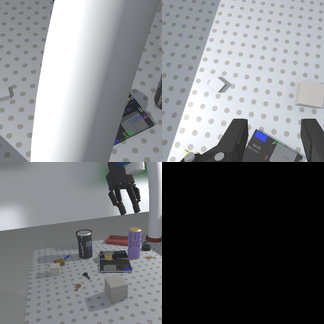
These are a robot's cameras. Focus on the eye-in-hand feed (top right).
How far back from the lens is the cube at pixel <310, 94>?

Roughly 0.275 metres

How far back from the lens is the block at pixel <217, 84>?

Roughly 0.366 metres

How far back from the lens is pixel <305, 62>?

Roughly 0.346 metres

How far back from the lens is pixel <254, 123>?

Roughly 0.337 metres

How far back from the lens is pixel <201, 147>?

Roughly 0.351 metres

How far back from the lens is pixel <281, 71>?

Roughly 0.354 metres

